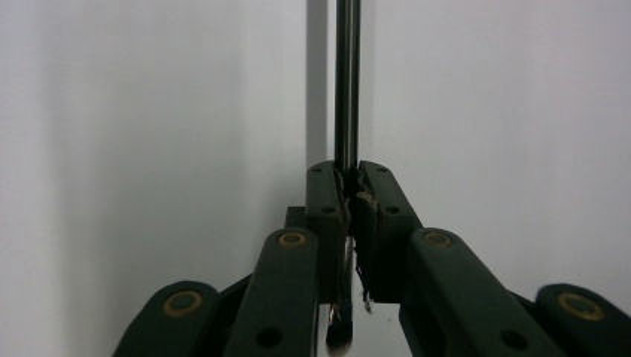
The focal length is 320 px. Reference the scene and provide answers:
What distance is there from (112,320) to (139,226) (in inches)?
1.53

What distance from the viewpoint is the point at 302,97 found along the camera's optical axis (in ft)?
0.407

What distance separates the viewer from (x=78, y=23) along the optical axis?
117 millimetres

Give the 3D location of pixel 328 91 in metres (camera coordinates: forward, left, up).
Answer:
(0.125, -0.005, 0.034)

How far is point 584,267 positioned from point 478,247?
4.9 centimetres

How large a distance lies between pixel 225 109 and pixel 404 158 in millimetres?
72

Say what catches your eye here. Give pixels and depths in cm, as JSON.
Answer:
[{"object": "rod", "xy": [346, 89], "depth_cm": 8.9}]

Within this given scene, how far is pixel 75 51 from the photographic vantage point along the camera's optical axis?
118 millimetres

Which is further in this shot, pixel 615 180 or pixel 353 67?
pixel 615 180

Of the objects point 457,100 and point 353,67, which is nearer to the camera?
point 353,67

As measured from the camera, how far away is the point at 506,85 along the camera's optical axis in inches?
5.08

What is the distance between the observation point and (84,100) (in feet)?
0.391

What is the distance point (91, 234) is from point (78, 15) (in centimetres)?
8.1

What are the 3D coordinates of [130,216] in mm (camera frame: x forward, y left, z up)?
(123, 71, -14)

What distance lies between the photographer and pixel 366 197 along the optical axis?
84mm

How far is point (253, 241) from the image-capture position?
0.127 m

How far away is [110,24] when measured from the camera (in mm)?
118
